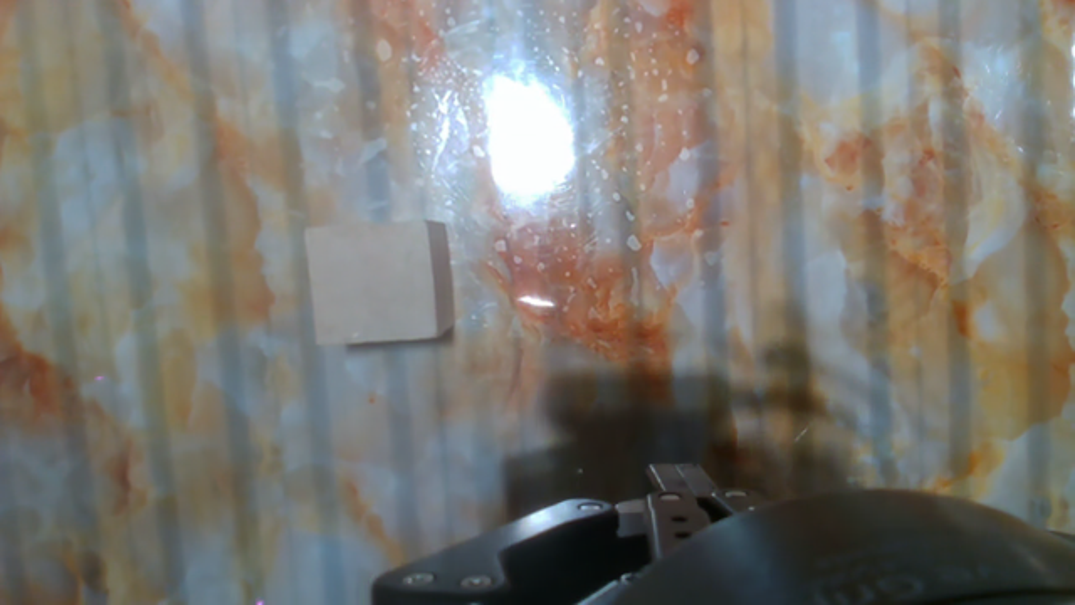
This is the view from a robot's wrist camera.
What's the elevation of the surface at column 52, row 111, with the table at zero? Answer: 0.0 in
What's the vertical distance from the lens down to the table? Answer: 16.7 in
